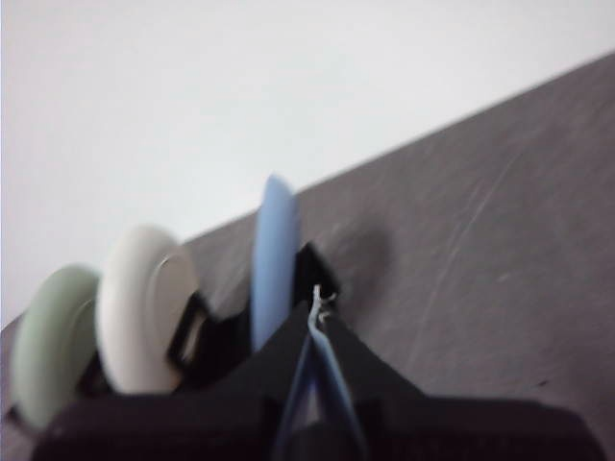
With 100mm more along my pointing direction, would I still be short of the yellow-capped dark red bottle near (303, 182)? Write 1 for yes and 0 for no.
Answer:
Not in the image.
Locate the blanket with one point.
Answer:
Not found.
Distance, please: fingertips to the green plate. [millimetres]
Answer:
Approximately 430mm.
